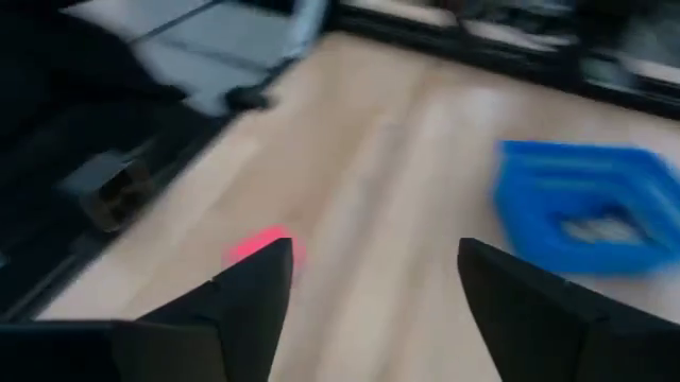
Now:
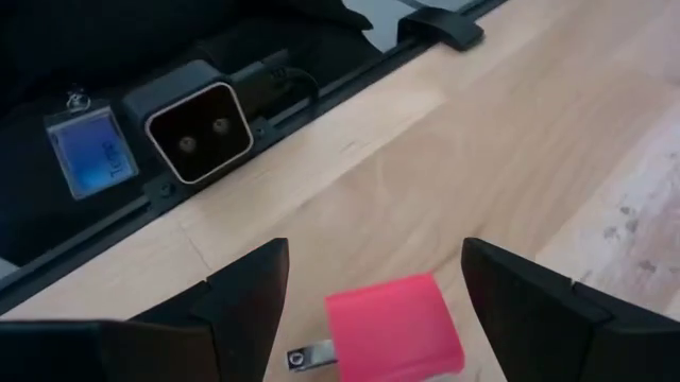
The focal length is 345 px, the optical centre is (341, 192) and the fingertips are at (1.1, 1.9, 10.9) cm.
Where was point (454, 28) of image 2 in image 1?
[257, 100]
